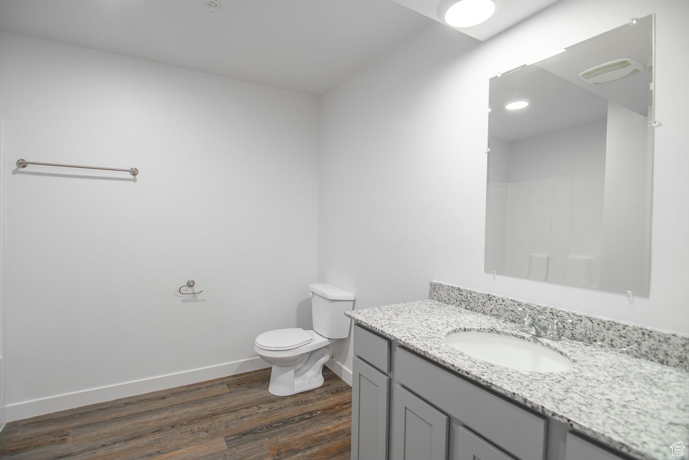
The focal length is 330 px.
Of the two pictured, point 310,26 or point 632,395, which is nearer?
point 632,395

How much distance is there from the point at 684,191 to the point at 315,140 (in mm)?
2680

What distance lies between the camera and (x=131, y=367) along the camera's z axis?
2.52 m

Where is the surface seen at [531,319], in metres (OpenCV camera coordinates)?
(0.77, 0.36, 1.37)

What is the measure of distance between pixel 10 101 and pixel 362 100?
7.69ft

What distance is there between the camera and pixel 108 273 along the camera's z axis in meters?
2.45

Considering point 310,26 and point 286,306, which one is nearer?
point 310,26

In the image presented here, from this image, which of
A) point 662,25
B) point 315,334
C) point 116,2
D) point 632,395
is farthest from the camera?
point 315,334

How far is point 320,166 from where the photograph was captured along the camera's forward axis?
3225 mm

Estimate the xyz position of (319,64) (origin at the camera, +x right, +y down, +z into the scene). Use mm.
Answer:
(-188, -1251, 2523)

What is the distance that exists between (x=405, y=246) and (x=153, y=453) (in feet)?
6.24

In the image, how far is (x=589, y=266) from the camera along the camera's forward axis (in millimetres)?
1269

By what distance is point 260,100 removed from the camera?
2965 millimetres

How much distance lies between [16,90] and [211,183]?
1.30 metres

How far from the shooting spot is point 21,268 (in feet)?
7.24

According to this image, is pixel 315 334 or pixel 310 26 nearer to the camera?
pixel 310 26

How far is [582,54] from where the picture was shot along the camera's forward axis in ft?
4.23

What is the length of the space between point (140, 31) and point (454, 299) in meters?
2.51

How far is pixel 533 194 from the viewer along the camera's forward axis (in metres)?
1.46

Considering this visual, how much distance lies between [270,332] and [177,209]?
4.04 ft

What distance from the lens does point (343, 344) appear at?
9.25 ft

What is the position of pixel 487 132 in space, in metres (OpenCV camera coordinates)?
(0.71, -0.48, 1.65)

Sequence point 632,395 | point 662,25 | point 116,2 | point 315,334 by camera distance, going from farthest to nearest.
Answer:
1. point 315,334
2. point 116,2
3. point 662,25
4. point 632,395
